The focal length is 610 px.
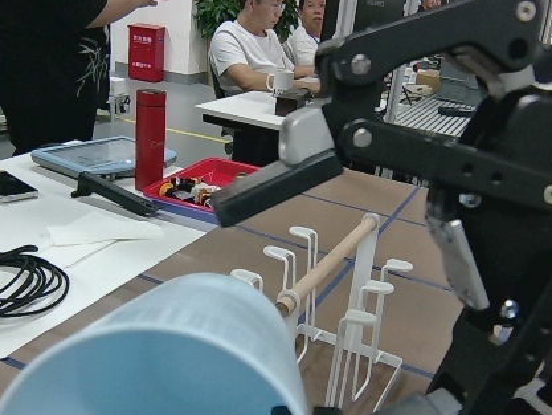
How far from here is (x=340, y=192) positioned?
1.29 m

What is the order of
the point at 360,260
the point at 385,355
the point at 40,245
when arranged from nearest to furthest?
1. the point at 360,260
2. the point at 385,355
3. the point at 40,245

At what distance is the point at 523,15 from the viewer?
0.18 metres

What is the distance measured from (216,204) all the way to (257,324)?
0.04 metres

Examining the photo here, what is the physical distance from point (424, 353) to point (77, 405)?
2.092ft

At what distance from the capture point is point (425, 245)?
107.3 centimetres

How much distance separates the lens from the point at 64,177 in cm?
140.0

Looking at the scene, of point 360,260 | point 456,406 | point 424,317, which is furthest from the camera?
point 424,317

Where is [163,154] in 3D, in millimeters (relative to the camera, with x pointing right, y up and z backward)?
(-250, 117, -1362)

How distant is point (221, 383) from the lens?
0.21 metres

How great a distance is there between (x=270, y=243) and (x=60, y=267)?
0.35 m

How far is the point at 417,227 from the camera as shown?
3.777 ft

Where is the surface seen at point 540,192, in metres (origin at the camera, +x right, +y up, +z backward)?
(0.079, 0.004, -0.184)

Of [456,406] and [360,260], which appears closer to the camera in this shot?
[456,406]

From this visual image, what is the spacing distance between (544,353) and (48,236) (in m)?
1.04

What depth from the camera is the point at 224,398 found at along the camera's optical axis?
0.21 meters

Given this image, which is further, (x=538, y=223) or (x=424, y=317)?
(x=424, y=317)

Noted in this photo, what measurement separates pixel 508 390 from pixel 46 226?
107.8 centimetres

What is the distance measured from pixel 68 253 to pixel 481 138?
3.182 feet

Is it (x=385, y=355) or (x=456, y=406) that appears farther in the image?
(x=385, y=355)

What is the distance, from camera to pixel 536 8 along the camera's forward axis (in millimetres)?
180

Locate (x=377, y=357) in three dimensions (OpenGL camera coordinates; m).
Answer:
(0.121, -0.178, -0.728)

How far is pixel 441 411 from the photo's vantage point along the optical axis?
20.7 centimetres
